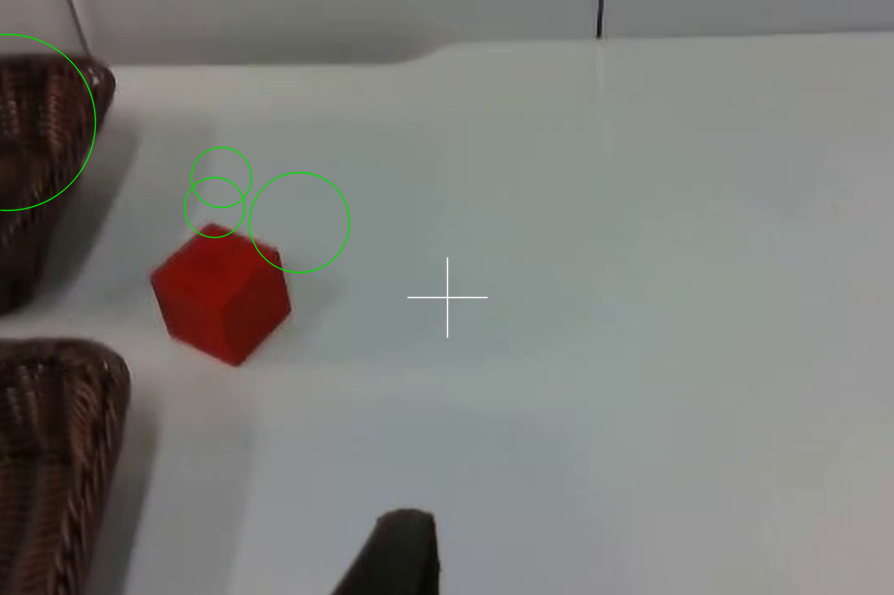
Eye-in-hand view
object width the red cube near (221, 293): 6.7 cm
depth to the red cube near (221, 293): 52.9 cm
